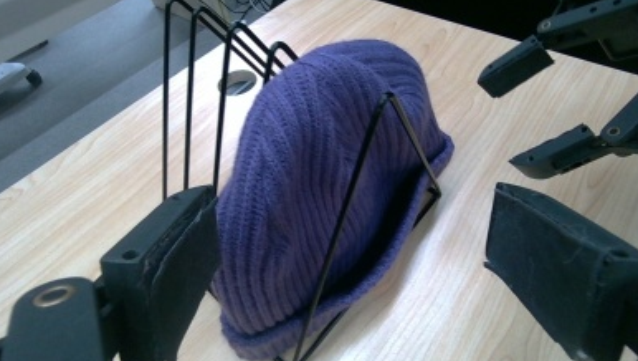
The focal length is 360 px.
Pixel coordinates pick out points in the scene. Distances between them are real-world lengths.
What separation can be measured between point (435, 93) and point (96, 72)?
1.587 meters

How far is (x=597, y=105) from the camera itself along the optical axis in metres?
0.364

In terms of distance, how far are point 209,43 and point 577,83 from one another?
1467 millimetres

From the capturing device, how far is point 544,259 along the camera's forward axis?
75mm

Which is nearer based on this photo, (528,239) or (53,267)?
(528,239)

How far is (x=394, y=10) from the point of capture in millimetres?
508

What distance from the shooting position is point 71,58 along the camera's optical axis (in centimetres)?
159.2

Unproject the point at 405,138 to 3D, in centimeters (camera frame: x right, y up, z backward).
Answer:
(5.4, 2.6, -22.3)

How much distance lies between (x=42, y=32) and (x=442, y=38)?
4.009 ft

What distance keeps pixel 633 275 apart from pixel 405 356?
212mm

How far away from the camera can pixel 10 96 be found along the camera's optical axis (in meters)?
1.464

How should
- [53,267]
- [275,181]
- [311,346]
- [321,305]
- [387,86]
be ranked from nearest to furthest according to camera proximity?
[275,181] < [387,86] < [321,305] < [311,346] < [53,267]

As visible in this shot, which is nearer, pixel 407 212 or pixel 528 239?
pixel 528 239

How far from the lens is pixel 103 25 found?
5.700ft

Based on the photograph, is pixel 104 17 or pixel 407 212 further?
pixel 104 17

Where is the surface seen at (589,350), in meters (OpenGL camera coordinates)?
(0.050, -0.031, -0.066)

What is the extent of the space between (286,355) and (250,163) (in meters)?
0.170

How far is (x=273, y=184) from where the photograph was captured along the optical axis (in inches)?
5.61

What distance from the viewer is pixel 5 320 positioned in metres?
0.287

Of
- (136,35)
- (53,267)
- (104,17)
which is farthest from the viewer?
(104,17)

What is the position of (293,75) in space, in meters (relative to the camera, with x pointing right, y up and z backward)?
(-0.011, 0.043, -0.148)

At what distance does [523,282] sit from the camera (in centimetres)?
8.3

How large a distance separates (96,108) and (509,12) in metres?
1.514
